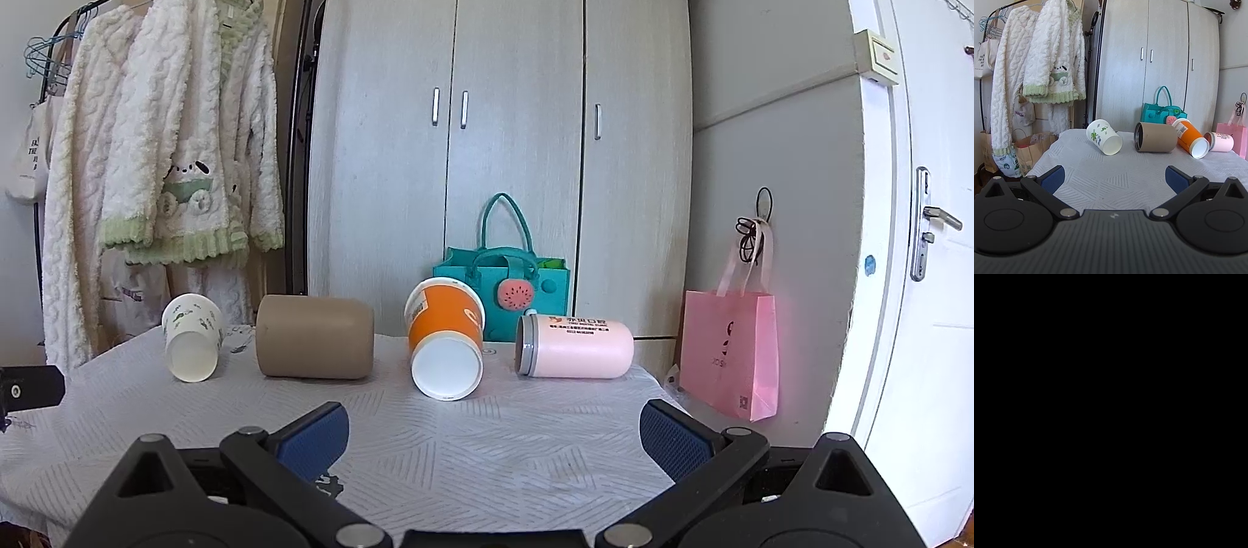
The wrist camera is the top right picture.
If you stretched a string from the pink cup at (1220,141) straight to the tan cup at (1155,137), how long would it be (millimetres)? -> 244
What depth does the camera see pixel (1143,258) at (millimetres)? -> 35
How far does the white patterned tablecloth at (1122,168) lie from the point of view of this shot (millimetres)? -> 306
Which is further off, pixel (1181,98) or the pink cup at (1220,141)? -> pixel (1181,98)
